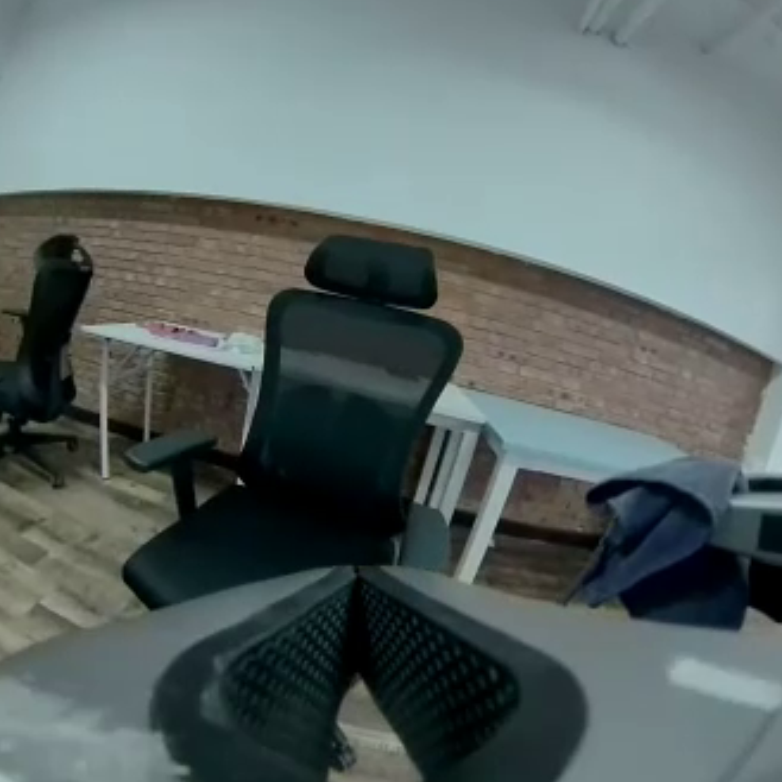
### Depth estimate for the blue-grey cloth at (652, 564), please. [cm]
approx. 14.6 cm

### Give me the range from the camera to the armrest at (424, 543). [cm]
approx. 59.9 cm

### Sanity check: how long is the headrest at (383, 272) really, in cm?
approx. 33.9 cm

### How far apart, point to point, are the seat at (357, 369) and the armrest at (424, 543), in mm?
approx. 445 mm

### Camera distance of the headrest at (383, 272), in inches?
approx. 34.1 in

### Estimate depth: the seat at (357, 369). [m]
approx. 0.885 m

